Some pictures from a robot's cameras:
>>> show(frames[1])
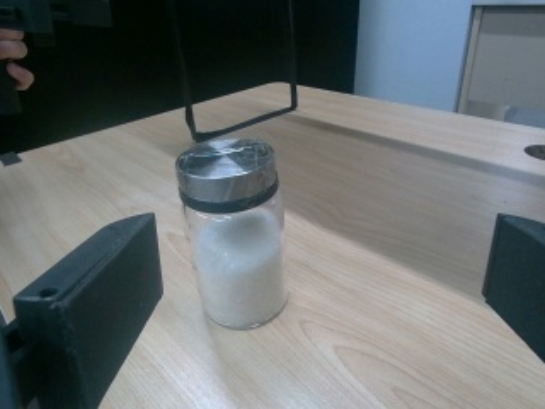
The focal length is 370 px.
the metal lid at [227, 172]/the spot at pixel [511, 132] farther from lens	The spot at pixel [511, 132]
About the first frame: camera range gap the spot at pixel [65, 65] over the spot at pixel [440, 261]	54.2 centimeters
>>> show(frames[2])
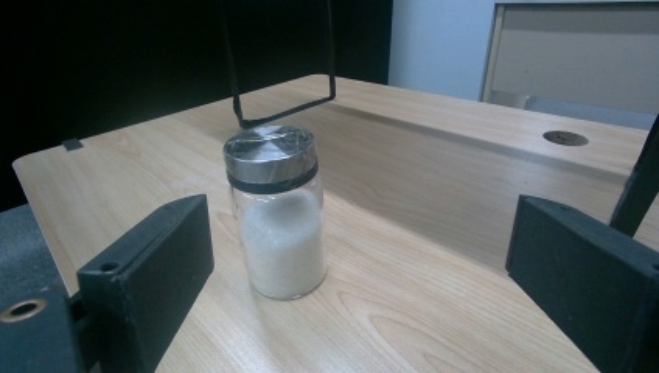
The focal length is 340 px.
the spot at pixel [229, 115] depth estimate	64.8 centimeters
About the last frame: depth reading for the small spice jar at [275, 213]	21.8 centimeters
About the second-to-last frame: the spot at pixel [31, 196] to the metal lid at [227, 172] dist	36.1 centimeters
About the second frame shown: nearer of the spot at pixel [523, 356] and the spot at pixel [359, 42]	The spot at pixel [523, 356]
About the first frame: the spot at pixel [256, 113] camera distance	71.0 centimeters
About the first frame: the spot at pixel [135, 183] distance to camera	47.1 centimeters
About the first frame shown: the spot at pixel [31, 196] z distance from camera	45.3 centimeters
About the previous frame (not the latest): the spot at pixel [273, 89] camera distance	86.9 centimeters
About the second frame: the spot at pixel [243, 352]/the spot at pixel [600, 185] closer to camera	The spot at pixel [243, 352]
